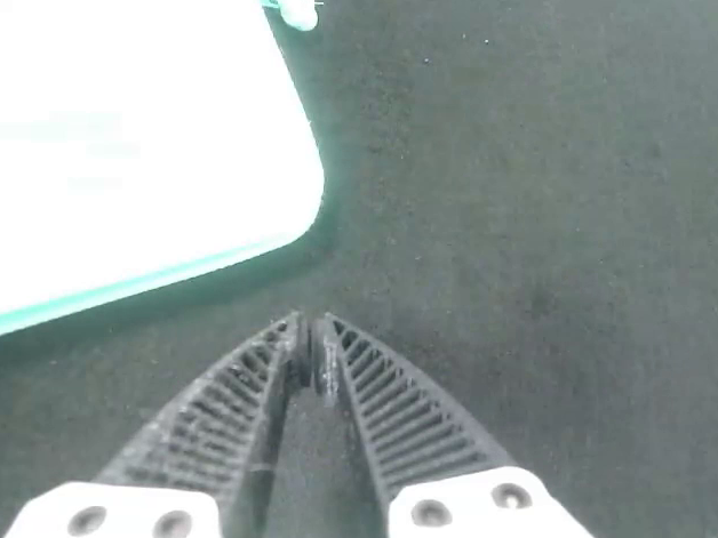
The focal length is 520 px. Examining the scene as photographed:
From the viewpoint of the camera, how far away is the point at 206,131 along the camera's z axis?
0.194 m

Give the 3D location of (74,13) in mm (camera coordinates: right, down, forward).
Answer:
(-112, -101, 202)

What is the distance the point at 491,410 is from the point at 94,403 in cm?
12.7

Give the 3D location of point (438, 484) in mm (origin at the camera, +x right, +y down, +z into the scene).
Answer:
(12, 33, 81)

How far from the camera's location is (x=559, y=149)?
0.228 meters

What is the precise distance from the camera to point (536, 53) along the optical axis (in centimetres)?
24.7

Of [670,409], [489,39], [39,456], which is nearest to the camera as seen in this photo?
[39,456]

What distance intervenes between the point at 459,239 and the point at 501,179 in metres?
0.036

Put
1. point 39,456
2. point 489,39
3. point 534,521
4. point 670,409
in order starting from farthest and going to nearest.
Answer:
1. point 489,39
2. point 670,409
3. point 39,456
4. point 534,521

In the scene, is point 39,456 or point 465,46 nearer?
point 39,456

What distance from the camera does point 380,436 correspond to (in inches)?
3.67

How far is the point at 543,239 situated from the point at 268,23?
0.480ft

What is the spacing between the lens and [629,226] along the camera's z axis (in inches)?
8.64

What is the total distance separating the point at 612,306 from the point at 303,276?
12.0 cm

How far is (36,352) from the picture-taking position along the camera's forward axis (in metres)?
0.157

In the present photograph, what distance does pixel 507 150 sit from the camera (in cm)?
22.2

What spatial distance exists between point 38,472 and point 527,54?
253mm

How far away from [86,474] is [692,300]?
0.226 m

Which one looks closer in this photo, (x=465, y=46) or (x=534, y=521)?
(x=534, y=521)

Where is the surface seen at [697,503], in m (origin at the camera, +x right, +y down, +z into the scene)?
(0.118, 0.082, 0.183)

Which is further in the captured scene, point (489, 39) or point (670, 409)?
point (489, 39)

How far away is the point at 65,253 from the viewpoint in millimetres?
167

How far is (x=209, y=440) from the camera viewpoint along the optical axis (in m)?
0.089
